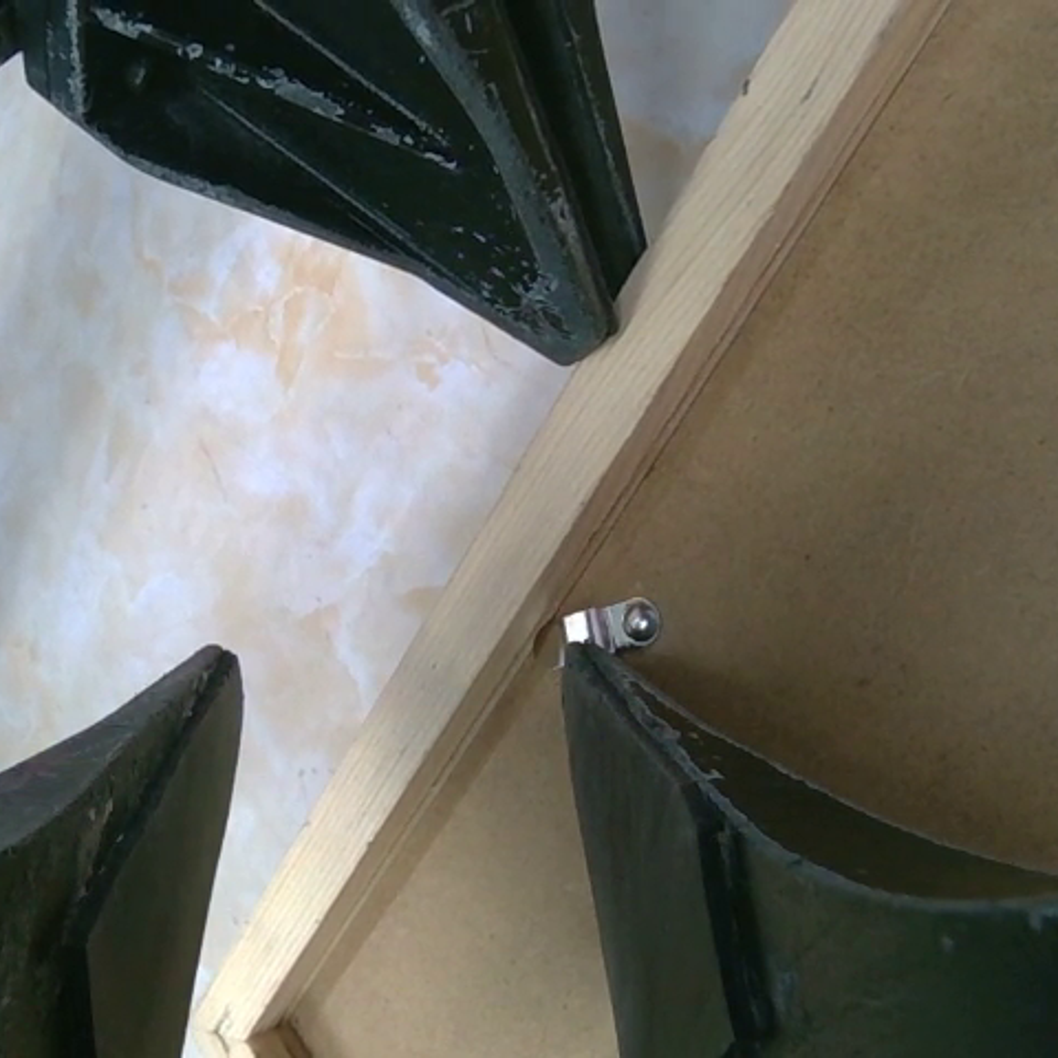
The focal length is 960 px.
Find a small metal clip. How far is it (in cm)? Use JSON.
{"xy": [620, 627], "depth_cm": 14.6}
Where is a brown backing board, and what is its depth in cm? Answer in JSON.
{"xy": [990, 527], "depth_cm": 11.5}
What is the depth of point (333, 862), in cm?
16.7
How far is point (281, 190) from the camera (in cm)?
13.0
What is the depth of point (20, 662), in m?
0.299
